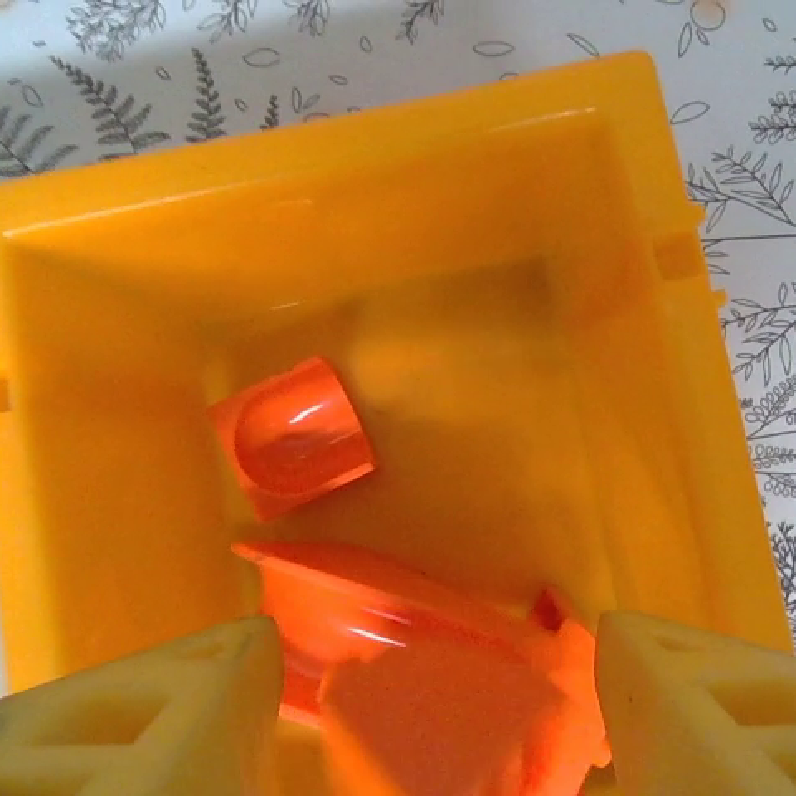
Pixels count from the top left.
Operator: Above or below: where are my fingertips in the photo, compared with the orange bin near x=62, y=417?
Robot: below
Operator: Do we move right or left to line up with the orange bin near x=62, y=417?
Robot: left
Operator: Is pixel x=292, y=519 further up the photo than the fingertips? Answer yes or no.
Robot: yes
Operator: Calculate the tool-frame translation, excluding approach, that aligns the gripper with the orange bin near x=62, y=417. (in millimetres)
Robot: 64 mm left, then 22 mm up
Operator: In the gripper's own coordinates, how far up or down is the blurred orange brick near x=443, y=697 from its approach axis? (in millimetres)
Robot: 26 mm down
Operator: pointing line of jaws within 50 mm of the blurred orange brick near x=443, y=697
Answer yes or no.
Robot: yes
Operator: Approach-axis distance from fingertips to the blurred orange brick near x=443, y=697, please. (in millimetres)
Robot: 12 mm
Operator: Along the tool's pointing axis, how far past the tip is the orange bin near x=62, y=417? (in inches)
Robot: 1.2 in
